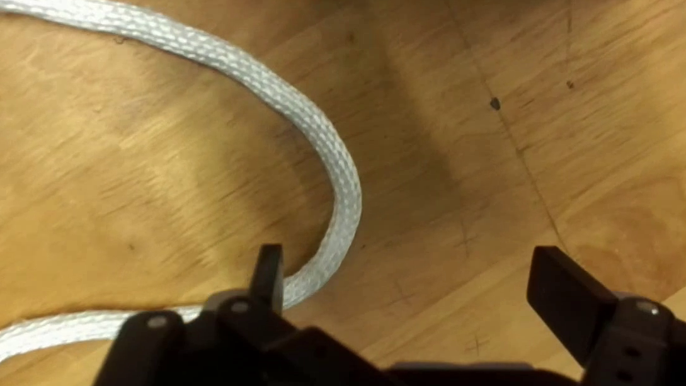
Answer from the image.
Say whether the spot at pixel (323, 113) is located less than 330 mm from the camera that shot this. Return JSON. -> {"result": true}
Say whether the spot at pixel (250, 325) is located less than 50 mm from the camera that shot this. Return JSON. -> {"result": false}
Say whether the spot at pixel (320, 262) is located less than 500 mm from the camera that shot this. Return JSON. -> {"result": true}
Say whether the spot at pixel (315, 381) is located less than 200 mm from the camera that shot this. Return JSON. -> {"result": true}
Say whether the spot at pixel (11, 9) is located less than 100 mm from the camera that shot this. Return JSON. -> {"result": false}
